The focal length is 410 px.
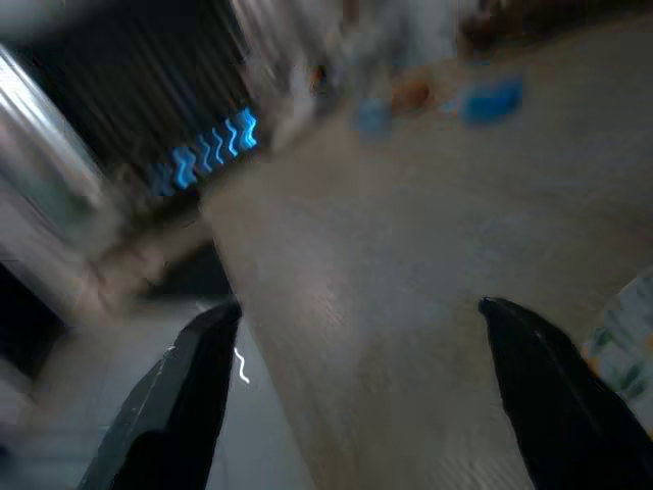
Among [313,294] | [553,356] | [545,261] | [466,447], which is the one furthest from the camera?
[313,294]

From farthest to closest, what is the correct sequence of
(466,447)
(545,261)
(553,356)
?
(545,261), (466,447), (553,356)

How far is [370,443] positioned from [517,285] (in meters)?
0.147

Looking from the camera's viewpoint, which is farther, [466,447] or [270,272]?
[270,272]

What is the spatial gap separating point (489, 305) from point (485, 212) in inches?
12.02

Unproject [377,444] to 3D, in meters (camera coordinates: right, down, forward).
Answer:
(0.029, 0.118, 0.230)

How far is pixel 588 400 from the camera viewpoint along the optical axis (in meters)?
0.069

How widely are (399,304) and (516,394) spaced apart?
24.3 centimetres

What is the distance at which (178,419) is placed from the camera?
6.9 centimetres

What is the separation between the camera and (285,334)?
378 mm

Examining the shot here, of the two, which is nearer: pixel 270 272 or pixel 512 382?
pixel 512 382

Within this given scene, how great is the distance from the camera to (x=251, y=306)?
464 mm

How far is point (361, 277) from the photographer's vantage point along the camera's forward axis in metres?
0.399

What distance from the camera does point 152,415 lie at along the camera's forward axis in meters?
0.067

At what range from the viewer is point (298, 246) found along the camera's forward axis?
1.808 ft

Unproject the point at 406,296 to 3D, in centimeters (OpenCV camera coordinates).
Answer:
(6.6, 4.9, 33.6)

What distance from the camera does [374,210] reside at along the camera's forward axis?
526 millimetres

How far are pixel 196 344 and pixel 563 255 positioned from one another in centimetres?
28.1

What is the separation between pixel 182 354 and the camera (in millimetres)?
80

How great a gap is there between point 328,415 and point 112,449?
22.4 centimetres

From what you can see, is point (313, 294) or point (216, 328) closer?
point (216, 328)

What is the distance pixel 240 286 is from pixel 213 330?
1.483ft

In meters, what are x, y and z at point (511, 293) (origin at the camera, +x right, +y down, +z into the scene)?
(0.128, 0.040, 0.281)
